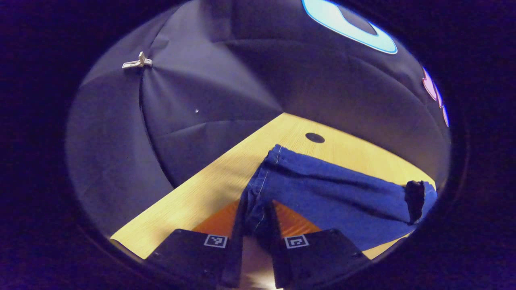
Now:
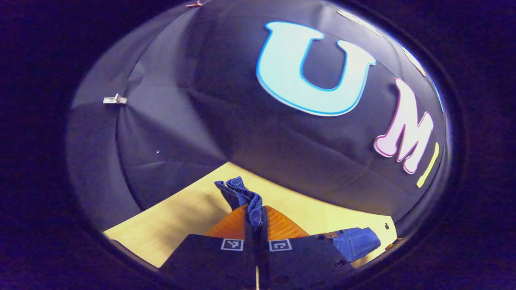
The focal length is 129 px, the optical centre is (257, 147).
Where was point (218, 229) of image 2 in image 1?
on the gripper
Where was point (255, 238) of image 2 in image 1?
on the gripper
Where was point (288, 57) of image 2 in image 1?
out of view
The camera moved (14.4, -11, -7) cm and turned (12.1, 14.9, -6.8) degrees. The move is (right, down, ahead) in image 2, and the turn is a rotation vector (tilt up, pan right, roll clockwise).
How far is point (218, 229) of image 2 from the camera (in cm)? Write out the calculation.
Same point in image 1: it moves with the camera, so can't triangulate
Estimated depth ≈ 7.5 cm
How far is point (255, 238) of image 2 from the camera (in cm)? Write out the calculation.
Same point in image 1: it moves with the camera, so can't triangulate
Estimated depth ≈ 7.0 cm
